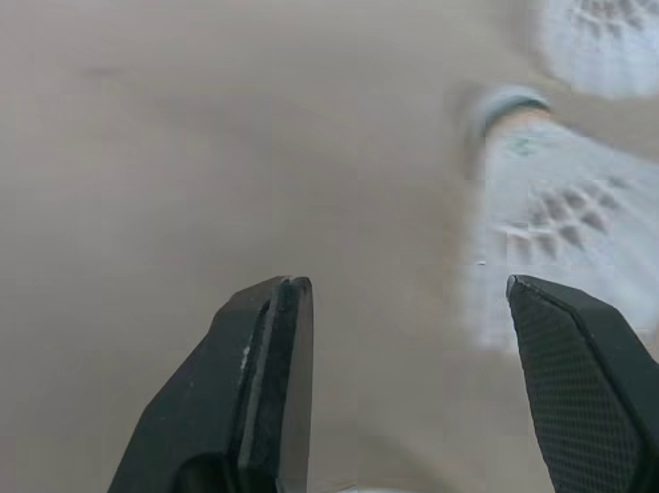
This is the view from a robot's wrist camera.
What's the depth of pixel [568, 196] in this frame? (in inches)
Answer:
5.6
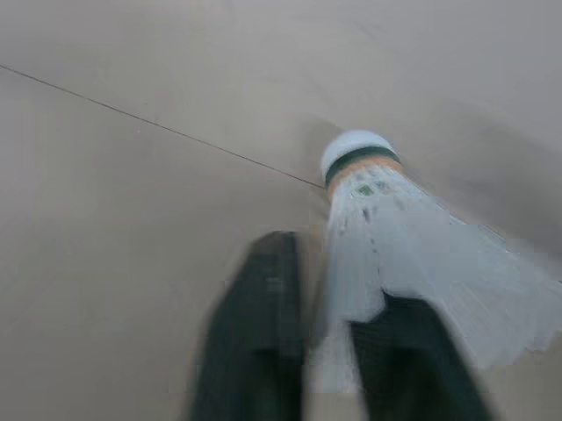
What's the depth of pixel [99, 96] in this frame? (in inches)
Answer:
4.3
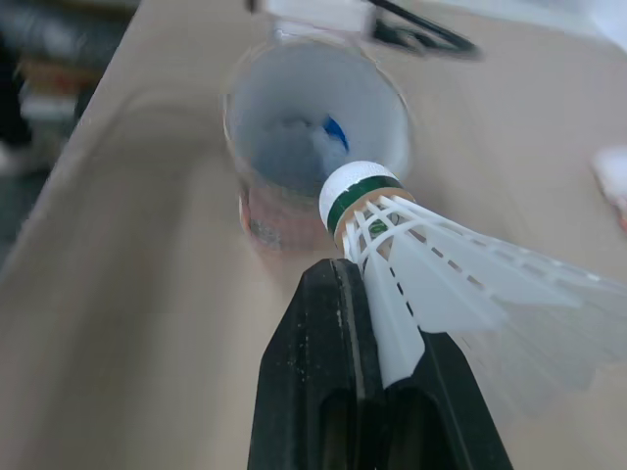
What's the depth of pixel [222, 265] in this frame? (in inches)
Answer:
9.3
